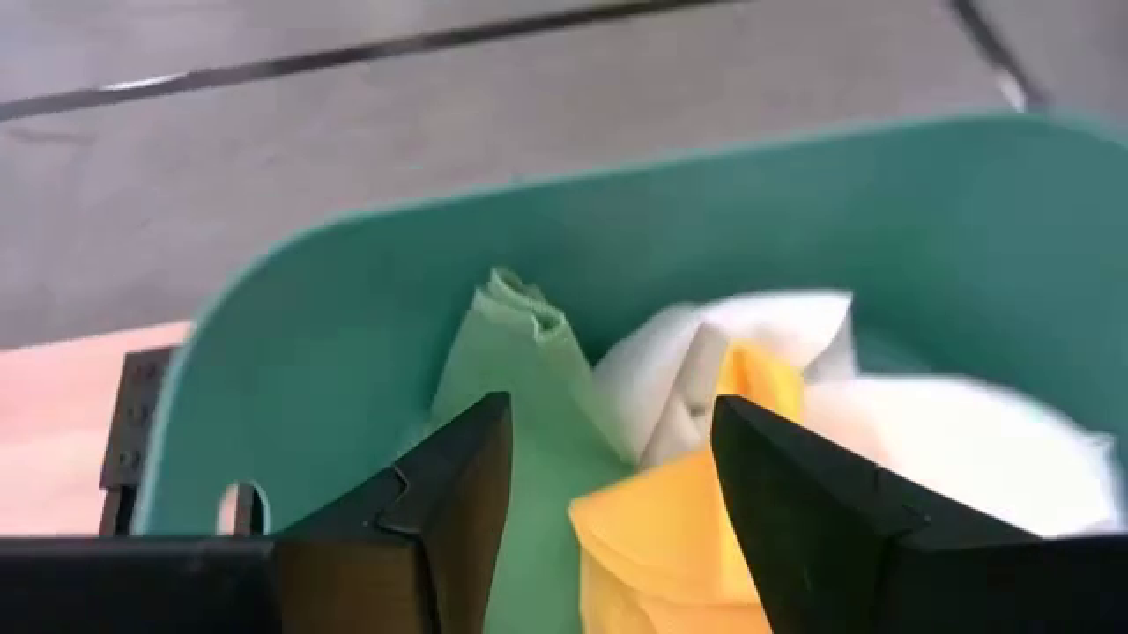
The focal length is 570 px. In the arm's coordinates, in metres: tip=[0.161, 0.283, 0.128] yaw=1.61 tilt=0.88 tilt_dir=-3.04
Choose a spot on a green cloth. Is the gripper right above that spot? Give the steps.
Green cloth: at (513, 377)
Where the gripper would land: (618, 503)
Gap right in the image: about -0.034 m
Gap up in the image: about 0.042 m
Image right, in the arm's axes = (cos(yaw), sin(yaw)) = (cos(1.61), sin(1.61)) = (-0.039, 0.999)
Image up, in the arm's axes = (-sin(yaw), cos(yaw)) = (-0.999, -0.039)
Move = gap right * image right + gap up * image up = -0.034 * (-0.039, 0.999) + 0.042 * (-0.999, -0.039) = (-0.041, -0.036) m
New position = tip + move = (0.161, 0.283) + (-0.041, -0.036) = (0.120, 0.247) m
Length of the move = sqrt((-0.041)^2 + (-0.036)^2) = 0.055 m
Lined up (within 0.02 m)? 0.055 >= 0.02, so no
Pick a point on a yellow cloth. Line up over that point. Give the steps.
Yellow cloth: at (681, 529)
Where the gripper would land: (618, 503)
Gap right in the image: about 0.017 m
Gap up in the image: about -0.009 m
Image right, in the arm's axes = (cos(yaw), sin(yaw)) = (cos(1.61), sin(1.61)) = (-0.039, 0.999)
Image up, in the arm's axes = (-sin(yaw), cos(yaw)) = (-0.999, -0.039)
Move = gap right * image right + gap up * image up = 0.017 * (-0.039, 0.999) + (-0.009) * (-0.999, -0.039) = (0.008, 0.017) m
New position = tip + move = (0.161, 0.283) + (0.008, 0.017) = (0.169, 0.300) m
Length of the move = sqrt(0.008^2 + 0.017^2) = 0.019 m
Already lined up (within 0.02 m)? 0.019 < 0.02, so yes
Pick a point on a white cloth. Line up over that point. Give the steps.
White cloth: at (797, 317)
Where the gripper would land: (618, 503)
Gap right in the image: about 0.057 m
Gap up in the image: about 0.052 m
Image right, in the arm's axes = (cos(yaw), sin(yaw)) = (cos(1.61), sin(1.61)) = (-0.039, 0.999)
Image up, in the arm's axes = (-sin(yaw), cos(yaw)) = (-0.999, -0.039)
Move = gap right * image right + gap up * image up = 0.057 * (-0.039, 0.999) + 0.052 * (-0.999, -0.039) = (-0.054, 0.055) m
New position = tip + move = (0.161, 0.283) + (-0.054, 0.055) = (0.107, 0.338) m
Length of the move = sqrt((-0.054)^2 + 0.055^2) = 0.077 m
Already lined up (within 0.02 m)? 0.077 >= 0.02, so no
